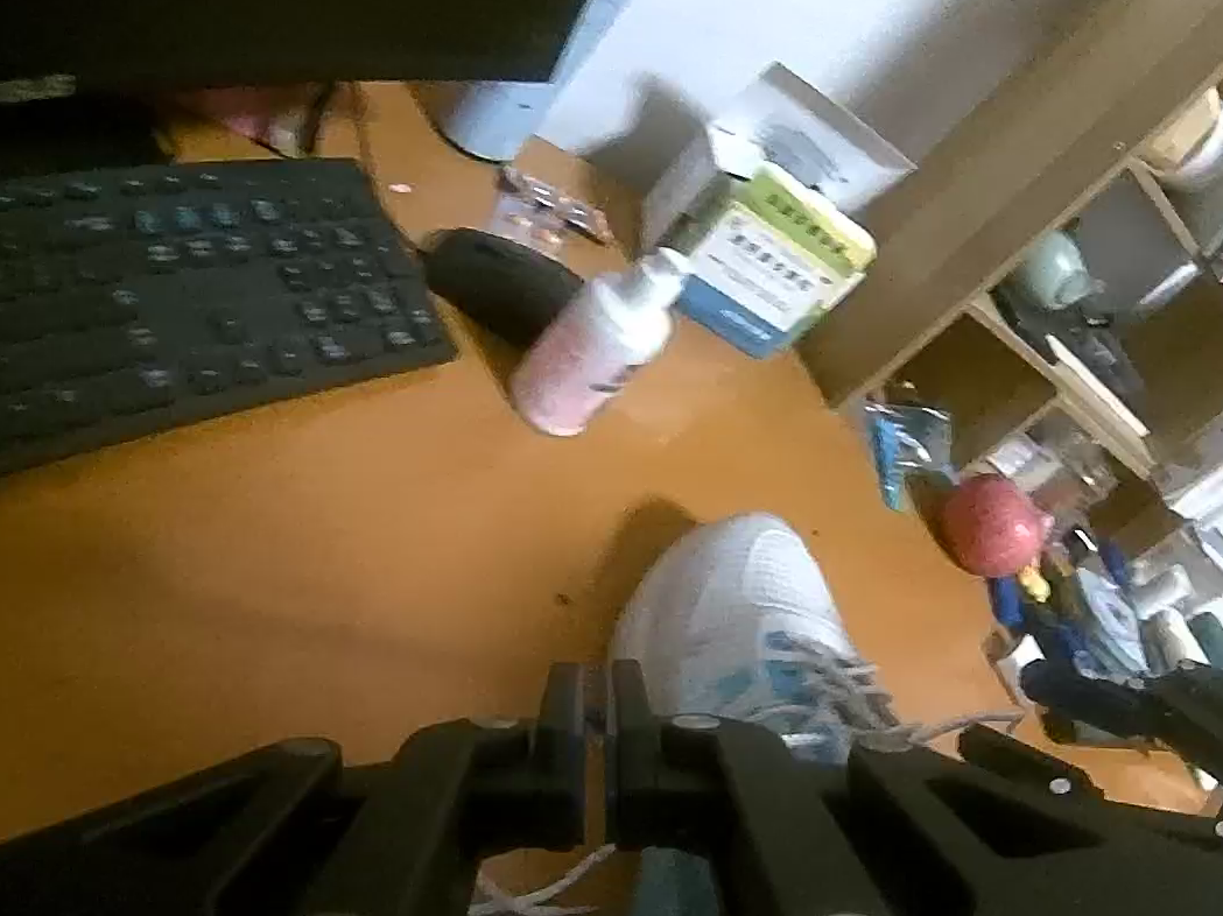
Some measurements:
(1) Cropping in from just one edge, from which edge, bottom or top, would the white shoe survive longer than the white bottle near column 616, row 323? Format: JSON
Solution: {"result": "top"}
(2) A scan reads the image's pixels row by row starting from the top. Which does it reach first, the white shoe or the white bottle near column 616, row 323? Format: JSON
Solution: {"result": "the white bottle"}
